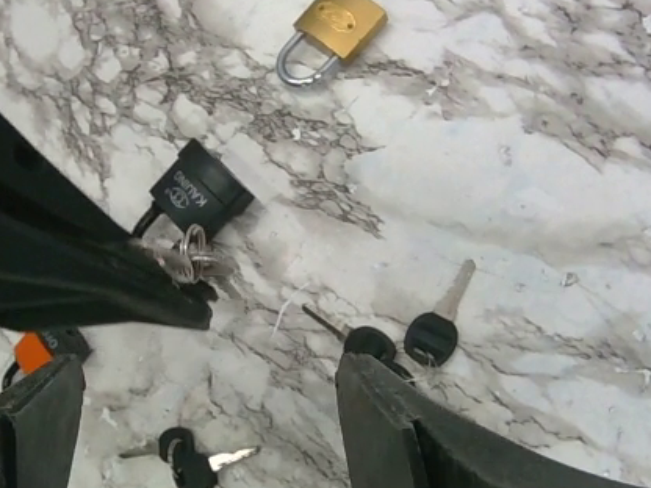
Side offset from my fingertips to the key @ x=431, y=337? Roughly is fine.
right 11 cm

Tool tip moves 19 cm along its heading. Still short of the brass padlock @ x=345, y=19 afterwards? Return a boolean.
true

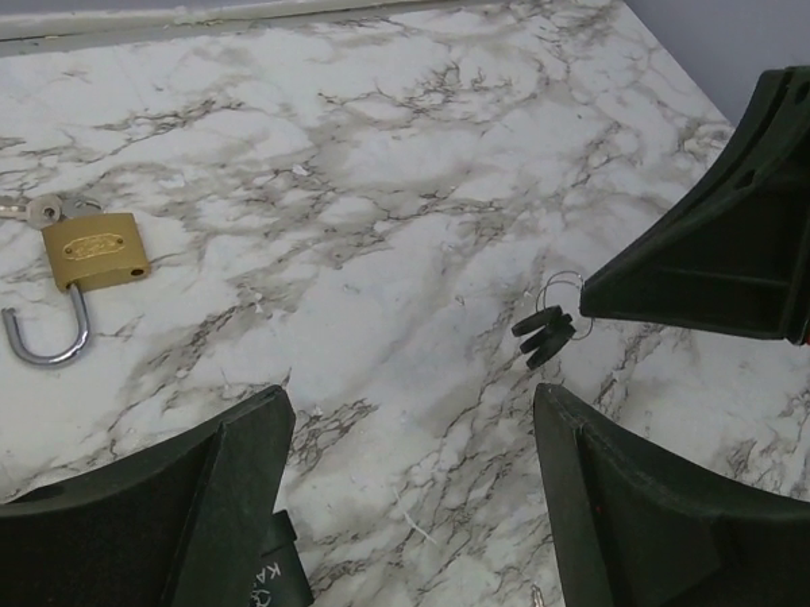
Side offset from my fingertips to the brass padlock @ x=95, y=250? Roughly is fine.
left 19 cm

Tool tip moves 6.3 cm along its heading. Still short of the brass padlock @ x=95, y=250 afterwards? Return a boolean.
true

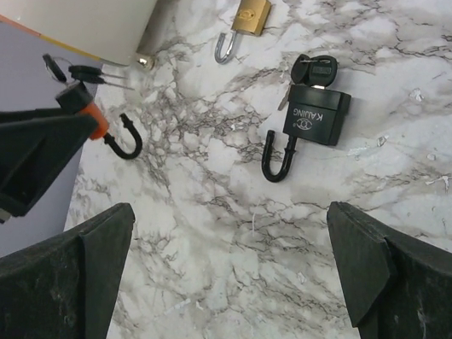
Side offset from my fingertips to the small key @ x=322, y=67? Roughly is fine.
right 8 cm

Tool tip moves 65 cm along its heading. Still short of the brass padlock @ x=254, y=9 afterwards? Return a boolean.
false

